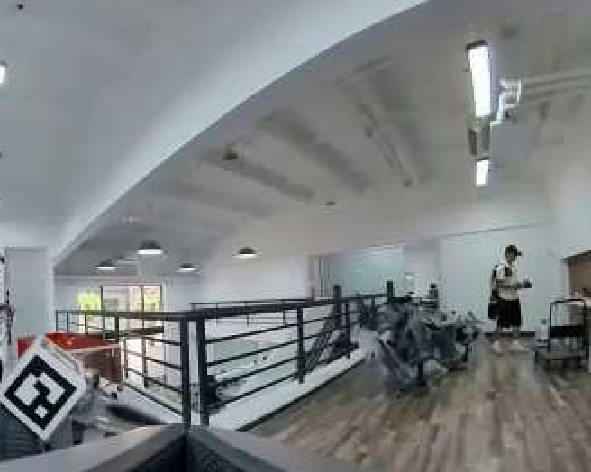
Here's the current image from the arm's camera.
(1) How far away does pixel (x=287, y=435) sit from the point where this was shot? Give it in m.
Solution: 1.82 m
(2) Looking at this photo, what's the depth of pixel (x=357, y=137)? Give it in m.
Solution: 4.64 m
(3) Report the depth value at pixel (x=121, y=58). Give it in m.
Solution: 2.30 m
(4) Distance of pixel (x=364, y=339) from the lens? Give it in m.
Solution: 2.88 m
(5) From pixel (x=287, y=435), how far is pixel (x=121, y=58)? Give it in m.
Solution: 3.92 m
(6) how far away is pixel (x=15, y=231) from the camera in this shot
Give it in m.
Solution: 3.37 m
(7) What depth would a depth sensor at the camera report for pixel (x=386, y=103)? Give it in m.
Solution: 3.74 m
